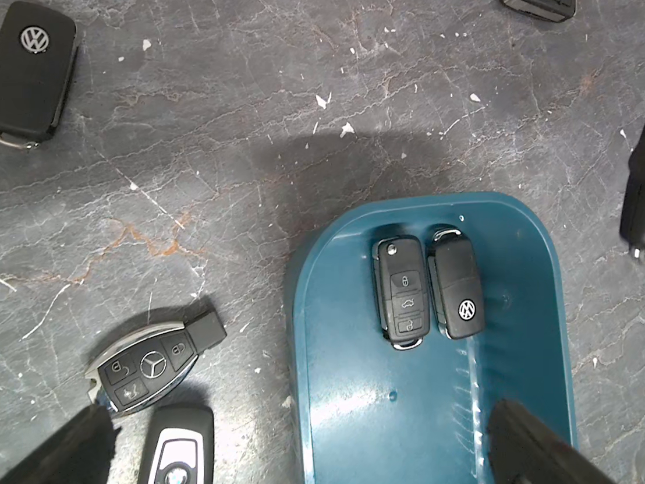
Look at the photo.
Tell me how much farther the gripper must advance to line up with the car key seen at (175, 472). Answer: Roughly 0.063 metres
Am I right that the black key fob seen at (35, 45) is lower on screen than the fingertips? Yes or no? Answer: No
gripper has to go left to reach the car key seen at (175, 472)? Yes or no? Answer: Yes
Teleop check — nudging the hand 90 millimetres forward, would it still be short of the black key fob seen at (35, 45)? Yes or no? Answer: Yes
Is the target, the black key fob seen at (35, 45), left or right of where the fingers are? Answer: Left
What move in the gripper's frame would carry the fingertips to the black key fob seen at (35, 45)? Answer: Left 0.134 metres, up 0.068 metres, forward 0.149 metres
